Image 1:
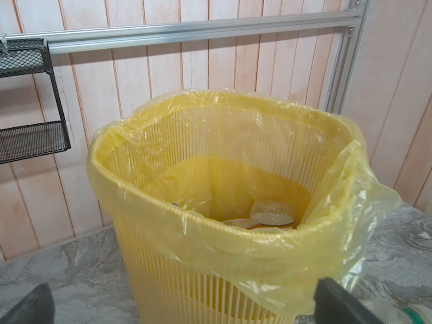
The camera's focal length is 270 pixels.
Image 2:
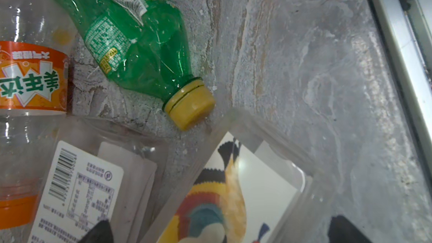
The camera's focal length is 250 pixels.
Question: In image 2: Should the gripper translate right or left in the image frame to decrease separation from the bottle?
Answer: left

